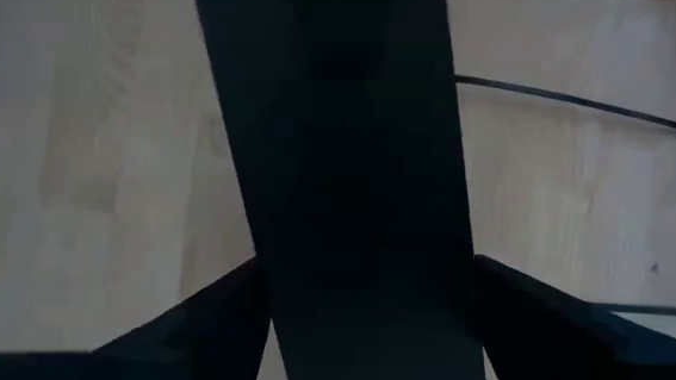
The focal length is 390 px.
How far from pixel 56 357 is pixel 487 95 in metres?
0.275

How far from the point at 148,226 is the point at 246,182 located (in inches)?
7.18

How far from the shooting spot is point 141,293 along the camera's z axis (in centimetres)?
23.4

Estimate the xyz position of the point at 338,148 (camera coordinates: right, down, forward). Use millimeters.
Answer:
(0, -9, 82)

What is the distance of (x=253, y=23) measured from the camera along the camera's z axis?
74 millimetres

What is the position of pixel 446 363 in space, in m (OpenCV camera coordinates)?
(0.028, 0.045, 0.098)

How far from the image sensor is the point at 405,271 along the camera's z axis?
9.0cm

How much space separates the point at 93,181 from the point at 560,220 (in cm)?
30.7

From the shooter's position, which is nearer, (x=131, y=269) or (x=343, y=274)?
(x=343, y=274)

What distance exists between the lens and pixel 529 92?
269 mm

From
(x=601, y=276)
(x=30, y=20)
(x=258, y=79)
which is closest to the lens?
(x=258, y=79)

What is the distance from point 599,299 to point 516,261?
68mm

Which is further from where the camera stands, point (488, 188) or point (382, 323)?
point (488, 188)

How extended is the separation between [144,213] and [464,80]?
0.224m

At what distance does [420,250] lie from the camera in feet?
0.290

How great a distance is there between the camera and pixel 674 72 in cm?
28.2

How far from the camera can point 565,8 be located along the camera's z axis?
27.4 cm

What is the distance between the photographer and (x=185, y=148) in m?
0.240

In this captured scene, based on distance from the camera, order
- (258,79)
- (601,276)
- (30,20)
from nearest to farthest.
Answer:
1. (258,79)
2. (30,20)
3. (601,276)

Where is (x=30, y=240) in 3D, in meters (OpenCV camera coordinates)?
(-0.185, 0.030, 0.227)

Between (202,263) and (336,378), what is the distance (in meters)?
0.162

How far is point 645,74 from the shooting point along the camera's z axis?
0.280 meters

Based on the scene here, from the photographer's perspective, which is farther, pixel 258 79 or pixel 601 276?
pixel 601 276
